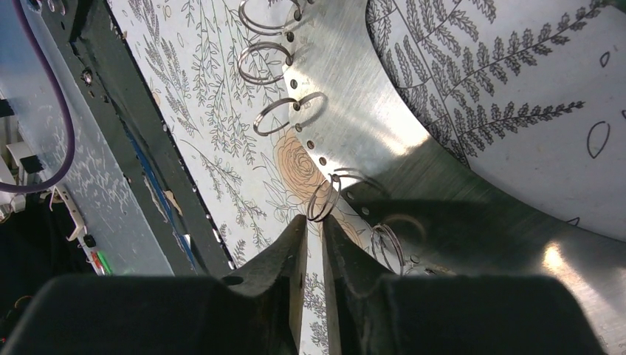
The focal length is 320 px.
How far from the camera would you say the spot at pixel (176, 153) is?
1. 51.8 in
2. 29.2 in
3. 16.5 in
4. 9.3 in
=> 4
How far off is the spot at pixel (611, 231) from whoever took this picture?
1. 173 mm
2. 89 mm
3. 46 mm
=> 2
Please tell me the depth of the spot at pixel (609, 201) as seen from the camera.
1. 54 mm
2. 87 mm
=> 2
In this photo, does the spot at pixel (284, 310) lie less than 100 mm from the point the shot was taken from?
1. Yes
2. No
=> 1
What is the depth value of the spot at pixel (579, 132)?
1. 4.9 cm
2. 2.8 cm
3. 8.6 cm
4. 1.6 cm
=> 3
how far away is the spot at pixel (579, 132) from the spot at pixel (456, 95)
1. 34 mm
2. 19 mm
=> 1
